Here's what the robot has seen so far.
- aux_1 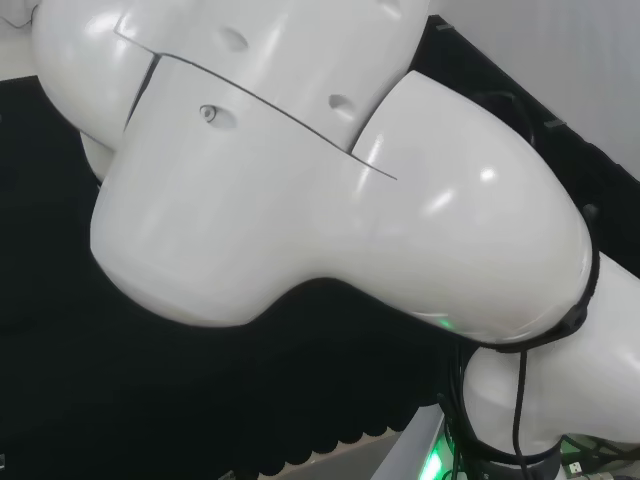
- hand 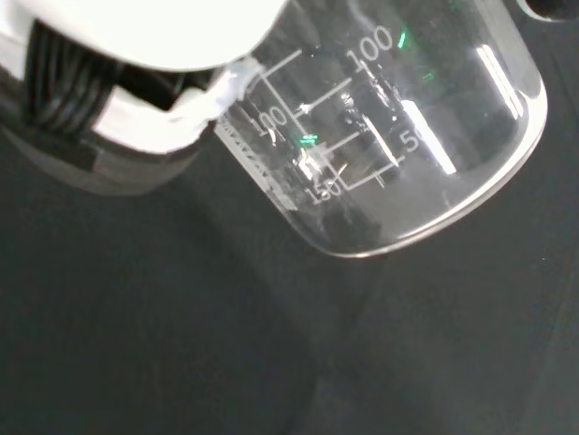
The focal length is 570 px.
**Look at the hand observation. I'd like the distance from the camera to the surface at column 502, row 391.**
About 44.1 cm

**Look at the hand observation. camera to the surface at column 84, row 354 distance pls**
About 22.9 cm

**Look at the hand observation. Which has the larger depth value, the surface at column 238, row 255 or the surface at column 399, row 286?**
The surface at column 399, row 286

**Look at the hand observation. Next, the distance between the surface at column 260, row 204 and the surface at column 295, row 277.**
About 4.5 cm

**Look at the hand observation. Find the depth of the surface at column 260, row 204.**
About 29.4 cm

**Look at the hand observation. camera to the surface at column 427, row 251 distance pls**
About 39.0 cm

